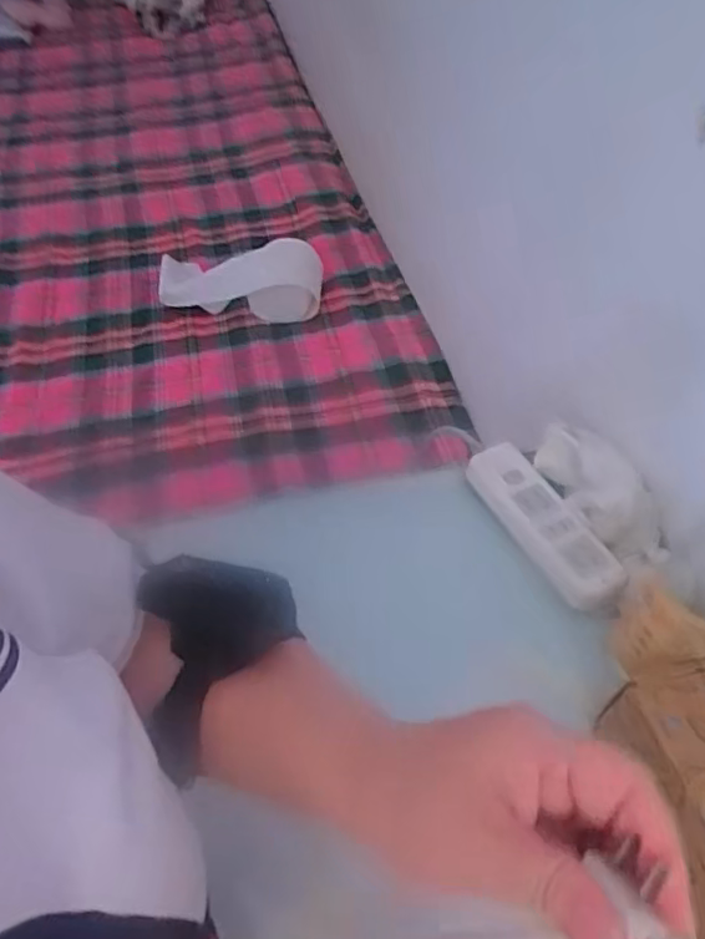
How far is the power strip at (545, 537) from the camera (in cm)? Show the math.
Edge pixels: (483, 449), (610, 601)
Real size ≈ 18.0 cm
Size in the image = √((610 − 483)² + (601 − 449)²) = 198 px
Focal length ≈ 690 px
Depth = focal length × real size / size in the image = 690 × 18.0 / 198 = 62.7 cm
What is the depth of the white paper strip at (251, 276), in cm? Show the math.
Edge pixels: (158, 281), (323, 281)
Real size ≈ 27.9 cm
Size in the image = 323 − 158 = 165 px
Depth = focal length × real size / size in the image = 690 × 27.9 / 165 = 116.7 cm
